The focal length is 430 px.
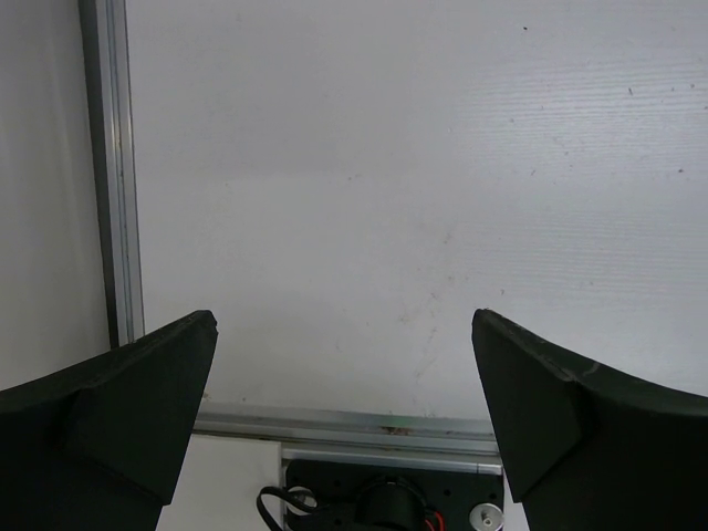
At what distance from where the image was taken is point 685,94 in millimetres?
324

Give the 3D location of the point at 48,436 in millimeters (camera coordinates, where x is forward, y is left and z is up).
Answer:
(72, 52, -28)

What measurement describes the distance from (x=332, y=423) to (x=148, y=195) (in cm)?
26.9

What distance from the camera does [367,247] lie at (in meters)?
0.372

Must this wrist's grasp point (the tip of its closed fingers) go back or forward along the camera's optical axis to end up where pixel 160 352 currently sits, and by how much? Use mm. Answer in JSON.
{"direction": "back", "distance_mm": 38}

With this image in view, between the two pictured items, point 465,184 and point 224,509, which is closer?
point 465,184

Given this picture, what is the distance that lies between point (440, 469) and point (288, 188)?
0.940ft

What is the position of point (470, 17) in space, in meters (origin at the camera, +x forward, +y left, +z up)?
(0.334, -0.089, 0.198)

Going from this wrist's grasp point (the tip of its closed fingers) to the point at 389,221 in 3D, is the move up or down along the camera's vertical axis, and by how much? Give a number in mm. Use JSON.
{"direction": "up", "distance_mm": 58}

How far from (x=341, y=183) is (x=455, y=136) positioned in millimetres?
100

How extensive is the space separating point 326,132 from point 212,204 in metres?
0.120

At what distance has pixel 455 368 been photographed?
1.235 feet

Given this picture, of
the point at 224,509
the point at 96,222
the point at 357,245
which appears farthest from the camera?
the point at 96,222

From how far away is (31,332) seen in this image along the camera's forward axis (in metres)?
0.381

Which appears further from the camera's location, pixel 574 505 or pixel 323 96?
pixel 323 96

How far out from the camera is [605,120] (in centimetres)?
33.1

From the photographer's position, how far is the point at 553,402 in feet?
0.289

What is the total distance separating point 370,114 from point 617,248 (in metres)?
0.228

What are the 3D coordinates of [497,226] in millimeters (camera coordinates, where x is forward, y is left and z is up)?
(355, -115, 37)

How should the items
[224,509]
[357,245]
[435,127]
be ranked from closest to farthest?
[435,127], [357,245], [224,509]

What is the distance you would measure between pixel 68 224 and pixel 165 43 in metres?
0.199

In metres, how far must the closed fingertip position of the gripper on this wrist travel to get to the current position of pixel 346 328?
0.238

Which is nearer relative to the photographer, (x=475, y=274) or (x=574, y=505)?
(x=574, y=505)

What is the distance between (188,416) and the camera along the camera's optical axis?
0.423 feet

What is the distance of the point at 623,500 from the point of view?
0.219ft

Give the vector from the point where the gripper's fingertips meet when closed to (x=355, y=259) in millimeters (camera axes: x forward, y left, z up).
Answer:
(226, -5, 27)

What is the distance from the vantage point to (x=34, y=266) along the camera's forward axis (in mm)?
384
